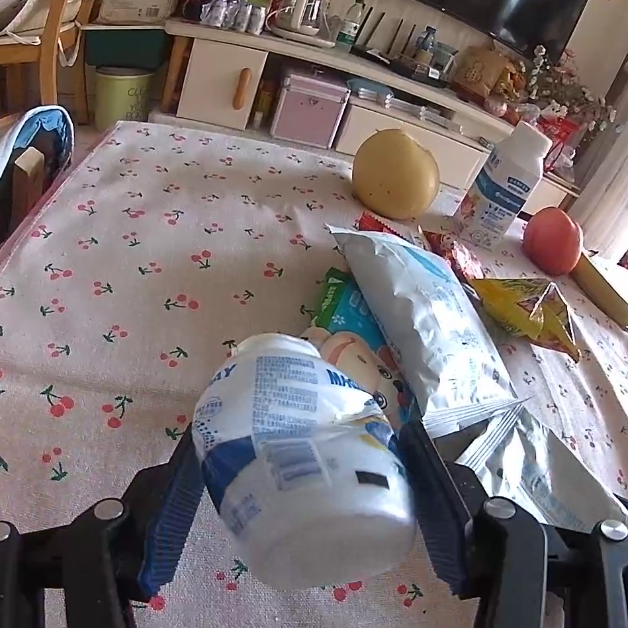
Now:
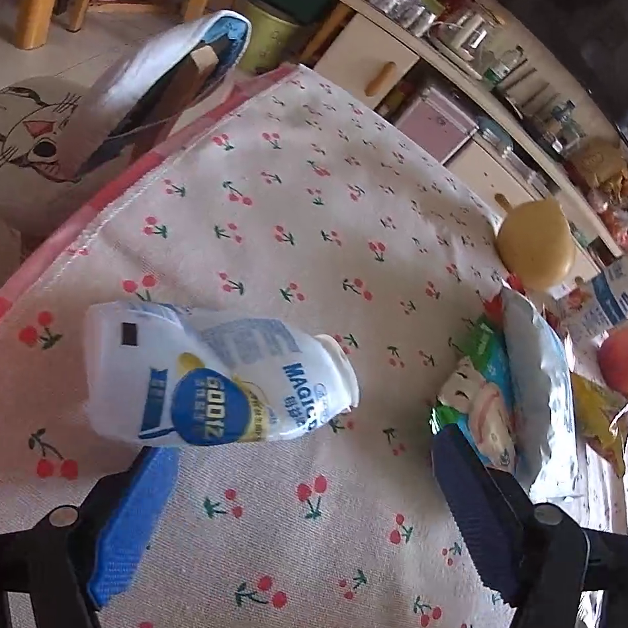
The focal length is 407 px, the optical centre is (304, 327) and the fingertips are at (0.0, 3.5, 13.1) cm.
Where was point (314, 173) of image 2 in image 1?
[129, 218]
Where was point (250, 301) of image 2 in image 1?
[75, 357]
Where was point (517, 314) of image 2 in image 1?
[356, 254]
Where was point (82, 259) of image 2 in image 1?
out of view
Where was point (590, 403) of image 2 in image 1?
[505, 301]
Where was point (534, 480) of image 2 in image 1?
[424, 412]
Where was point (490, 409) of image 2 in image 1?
[339, 358]
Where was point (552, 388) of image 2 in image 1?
[416, 309]
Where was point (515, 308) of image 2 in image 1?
[352, 249]
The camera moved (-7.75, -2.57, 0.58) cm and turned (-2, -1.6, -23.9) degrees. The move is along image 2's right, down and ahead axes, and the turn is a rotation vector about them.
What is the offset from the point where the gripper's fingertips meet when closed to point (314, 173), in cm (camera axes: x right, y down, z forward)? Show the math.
Match in image 1: (129, 218)
Lens distortion: too large to triangulate
Depth by eye ≈ 24.7 cm
Right of the camera ≈ 0.6 cm
Down from the camera ≈ -9.8 cm
Offset = (right, down, depth) - fingertips = (0.6, -9.8, 24.7) - (0.0, 3.5, 13.1) = (0.6, -13.3, 11.6) cm
If I closed now, would that point be between the fingertips? no
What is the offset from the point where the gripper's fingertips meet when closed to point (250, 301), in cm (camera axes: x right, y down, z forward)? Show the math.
Match in image 1: (75, 357)
Lens distortion: too large to triangulate
Depth by eye ≈ 17.1 cm
Right of the camera = (x - centre x) · depth / focal length = (250 - 304) · 17.1 / 407 = -2.3 cm
Down from the camera = (y - centre y) · depth / focal length = (301 - 327) · 17.1 / 407 = -1.1 cm
Offset = (right, down, depth) - fingertips = (-2.3, -1.1, 17.1) - (0.0, 3.5, 13.1) = (-2.3, -4.6, 4.0) cm
If I closed now, would that point be between the fingertips? no
